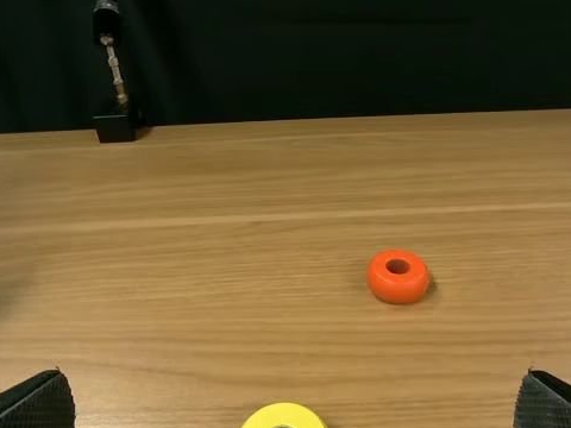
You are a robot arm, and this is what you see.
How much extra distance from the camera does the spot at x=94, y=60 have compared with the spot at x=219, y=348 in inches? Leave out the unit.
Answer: 15.9
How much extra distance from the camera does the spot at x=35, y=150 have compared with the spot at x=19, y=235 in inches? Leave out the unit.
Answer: 6.2
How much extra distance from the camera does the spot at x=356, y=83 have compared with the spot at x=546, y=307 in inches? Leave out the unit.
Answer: 15.4
